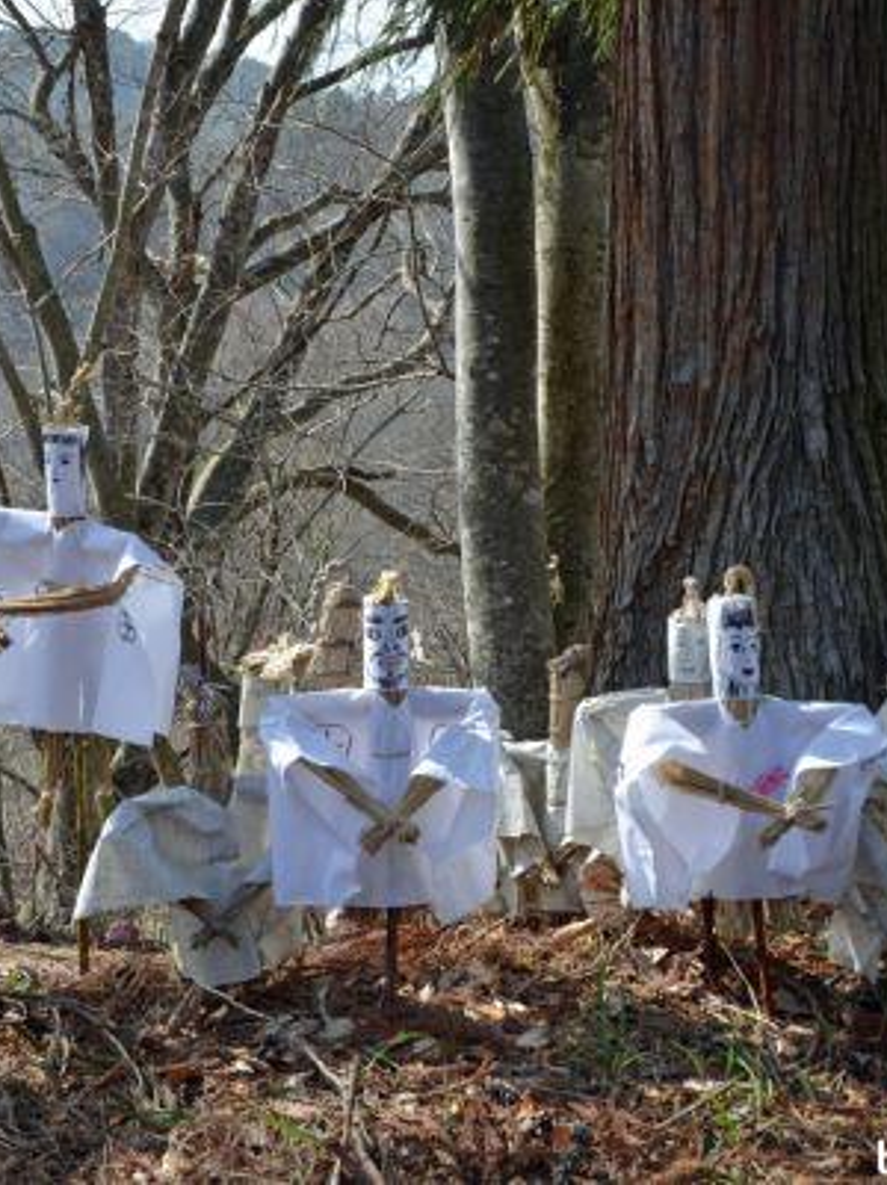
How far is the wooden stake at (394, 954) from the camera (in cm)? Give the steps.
Edge pixels: (392, 908), (392, 1000)
Real size ≈ 21.0 cm
Size in pixels = 1000 − 908 = 92 px
Focal length ≈ 1730 px
Depth = focal length × real size / size in pixels = 1730 × 21.0 / 92 = 394.9 cm
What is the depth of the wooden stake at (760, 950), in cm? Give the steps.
Edge pixels: (757, 899), (766, 1016)
Real size ≈ 25.9 cm
Size in pixels = √((766 − 757)² + (1016 − 899)²) = 117 px
Depth = focal length × real size / size in pixels = 1730 × 25.9 / 117 = 383.0 cm
